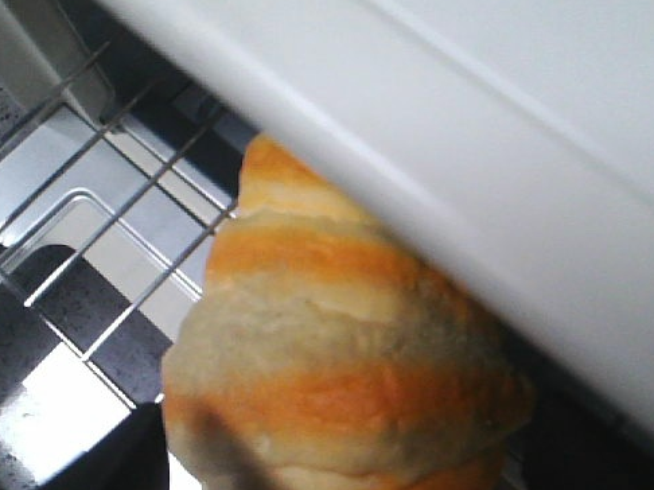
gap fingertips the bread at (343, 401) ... 0.9 cm
